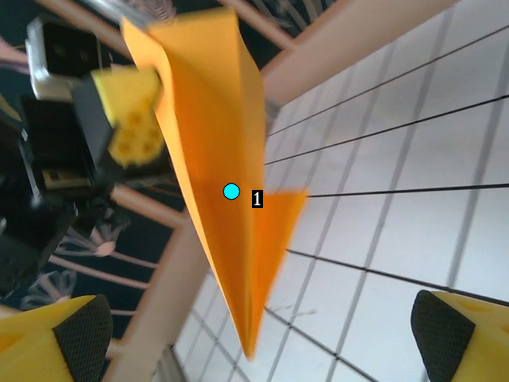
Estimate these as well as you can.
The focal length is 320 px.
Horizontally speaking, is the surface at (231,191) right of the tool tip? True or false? false
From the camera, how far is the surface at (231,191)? 187 mm
